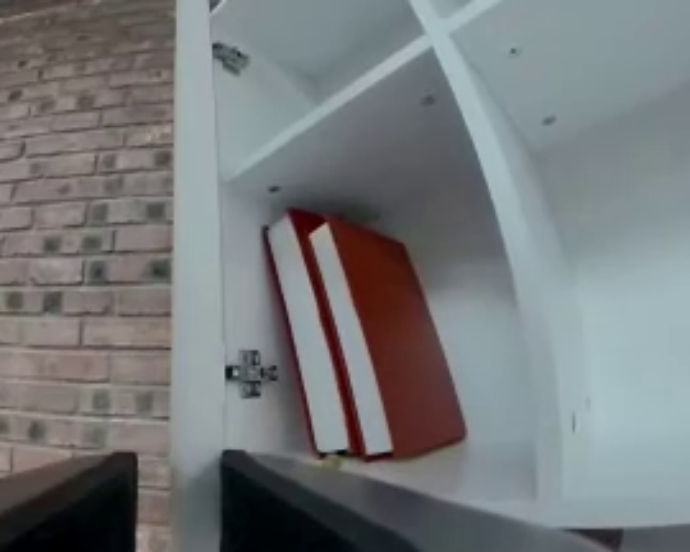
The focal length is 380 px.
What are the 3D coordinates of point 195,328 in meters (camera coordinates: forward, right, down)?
(0.107, -0.043, 0.016)

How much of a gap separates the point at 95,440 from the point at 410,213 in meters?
0.599

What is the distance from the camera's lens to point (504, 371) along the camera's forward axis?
455 mm

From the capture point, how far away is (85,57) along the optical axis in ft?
2.329

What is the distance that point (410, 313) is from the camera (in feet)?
1.569

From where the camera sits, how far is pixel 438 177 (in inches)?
18.78

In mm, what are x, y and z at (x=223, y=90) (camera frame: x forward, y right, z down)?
(482, -151, -258)

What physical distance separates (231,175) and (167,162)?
1.188 feet

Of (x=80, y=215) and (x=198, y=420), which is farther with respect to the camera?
(x=80, y=215)

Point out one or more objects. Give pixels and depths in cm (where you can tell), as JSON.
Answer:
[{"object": "cabinet door", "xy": [192, 200], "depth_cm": 11.5}, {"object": "shelves", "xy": [686, 200]}]

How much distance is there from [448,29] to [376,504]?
0.314 m

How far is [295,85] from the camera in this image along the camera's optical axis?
63.9 cm

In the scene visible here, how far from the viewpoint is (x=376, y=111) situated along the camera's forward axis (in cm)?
34.9

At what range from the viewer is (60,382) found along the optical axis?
51.7 centimetres

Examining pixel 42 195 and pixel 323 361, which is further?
pixel 42 195

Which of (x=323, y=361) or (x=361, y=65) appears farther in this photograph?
(x=361, y=65)

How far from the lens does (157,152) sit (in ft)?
2.253

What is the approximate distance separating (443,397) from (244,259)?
274 millimetres
